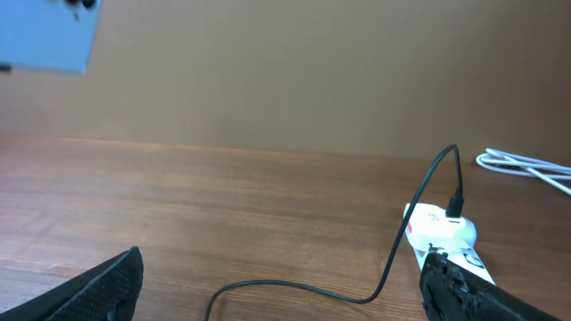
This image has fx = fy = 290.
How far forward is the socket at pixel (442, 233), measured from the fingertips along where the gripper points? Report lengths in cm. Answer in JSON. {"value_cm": 18}
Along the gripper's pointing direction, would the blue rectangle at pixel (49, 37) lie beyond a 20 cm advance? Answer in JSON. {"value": false}
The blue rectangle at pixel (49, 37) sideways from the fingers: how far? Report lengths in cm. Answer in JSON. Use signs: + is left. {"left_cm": 17}
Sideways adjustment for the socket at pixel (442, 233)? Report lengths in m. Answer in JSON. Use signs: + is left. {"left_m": -0.17}
